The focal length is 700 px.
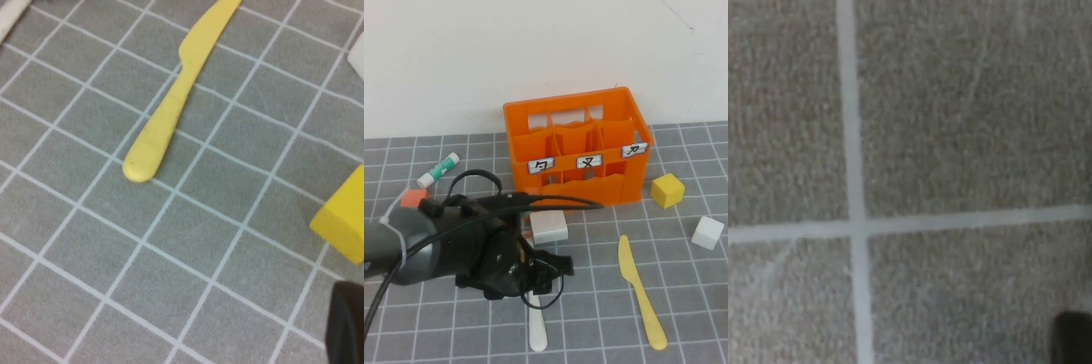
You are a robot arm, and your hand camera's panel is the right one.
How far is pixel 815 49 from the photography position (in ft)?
0.371

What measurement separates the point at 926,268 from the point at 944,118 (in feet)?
0.083

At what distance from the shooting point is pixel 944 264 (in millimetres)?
117

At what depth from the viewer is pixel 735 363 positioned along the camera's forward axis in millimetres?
113

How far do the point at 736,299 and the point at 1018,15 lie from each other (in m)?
0.066

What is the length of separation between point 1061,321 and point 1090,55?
0.046 meters

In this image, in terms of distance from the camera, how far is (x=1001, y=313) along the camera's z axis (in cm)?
11.8

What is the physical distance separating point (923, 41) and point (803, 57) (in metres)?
0.020

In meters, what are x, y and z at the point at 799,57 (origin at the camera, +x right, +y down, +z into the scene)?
(-0.018, -0.020, 0.113)

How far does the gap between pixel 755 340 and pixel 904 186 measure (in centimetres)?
3.4

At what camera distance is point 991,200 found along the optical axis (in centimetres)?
11.8

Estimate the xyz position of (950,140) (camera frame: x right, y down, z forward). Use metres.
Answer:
(0.007, -0.007, 0.117)

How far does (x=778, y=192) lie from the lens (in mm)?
113

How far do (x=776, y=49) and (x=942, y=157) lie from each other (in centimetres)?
3.2

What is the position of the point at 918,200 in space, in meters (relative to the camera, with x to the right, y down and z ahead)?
(0.001, 0.003, 0.116)

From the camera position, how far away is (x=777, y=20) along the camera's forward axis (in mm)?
112

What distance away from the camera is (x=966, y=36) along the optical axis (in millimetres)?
117

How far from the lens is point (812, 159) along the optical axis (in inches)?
4.47
